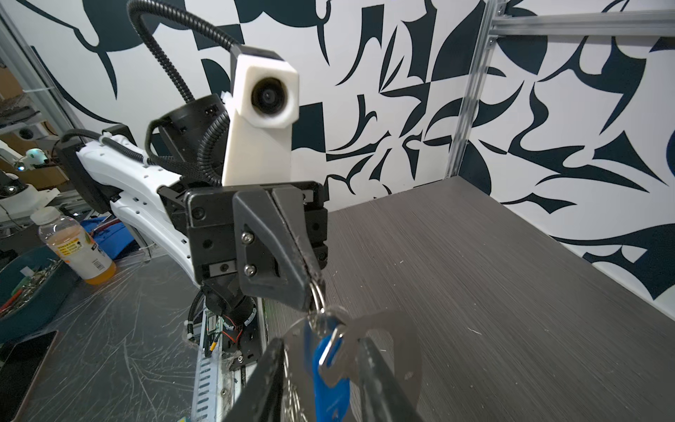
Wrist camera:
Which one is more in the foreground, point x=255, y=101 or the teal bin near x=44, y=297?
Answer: point x=255, y=101
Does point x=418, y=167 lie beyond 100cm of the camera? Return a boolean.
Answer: False
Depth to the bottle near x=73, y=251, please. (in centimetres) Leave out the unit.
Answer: 53.4
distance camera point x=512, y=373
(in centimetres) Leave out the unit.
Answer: 38.3
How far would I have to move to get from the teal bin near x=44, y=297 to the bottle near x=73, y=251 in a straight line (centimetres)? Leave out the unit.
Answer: 10.2
